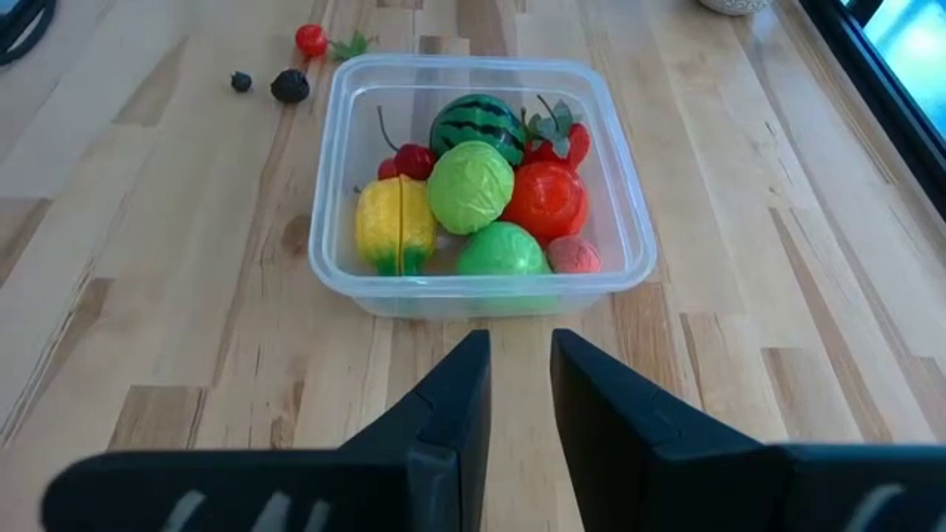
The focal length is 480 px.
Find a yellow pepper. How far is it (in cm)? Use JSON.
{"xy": [395, 223], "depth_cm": 26.8}
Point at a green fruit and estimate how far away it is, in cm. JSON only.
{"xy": [470, 176], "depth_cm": 25.6}
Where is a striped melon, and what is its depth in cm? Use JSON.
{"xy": [478, 117], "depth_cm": 29.1}
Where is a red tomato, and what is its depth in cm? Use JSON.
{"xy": [311, 34], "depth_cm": 39.6}
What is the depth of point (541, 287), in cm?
22.5
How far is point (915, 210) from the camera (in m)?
0.377
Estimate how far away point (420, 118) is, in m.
0.332
